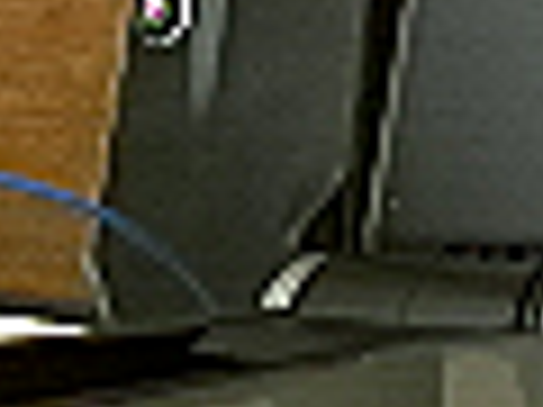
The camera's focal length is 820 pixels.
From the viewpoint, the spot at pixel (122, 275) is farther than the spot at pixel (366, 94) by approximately 0.105 meters.
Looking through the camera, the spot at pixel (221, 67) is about 0.605 meters away.
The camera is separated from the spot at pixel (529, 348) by 0.320 meters.
